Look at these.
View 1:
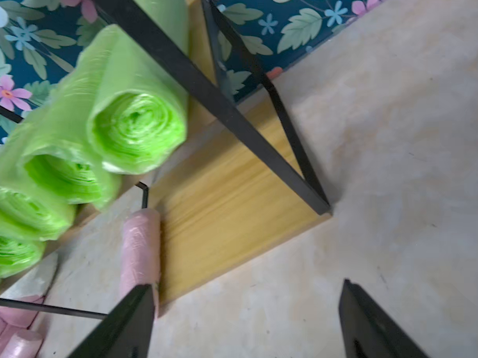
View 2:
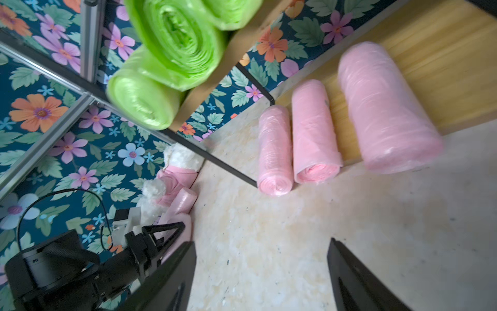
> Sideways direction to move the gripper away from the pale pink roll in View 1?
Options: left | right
right
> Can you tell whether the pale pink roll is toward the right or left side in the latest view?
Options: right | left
right
